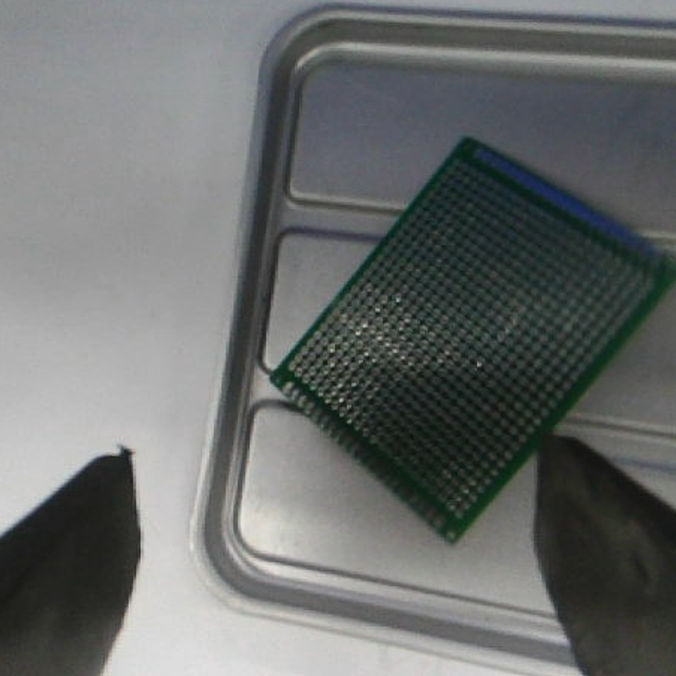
wrist-cam gripper alignment to the tray at pixel (672,126): 8.0 cm to the right, then 4.9 cm up
the tray at pixel (672,126) forward separation from the jaw tips along the gripper's axis: 7.7 cm
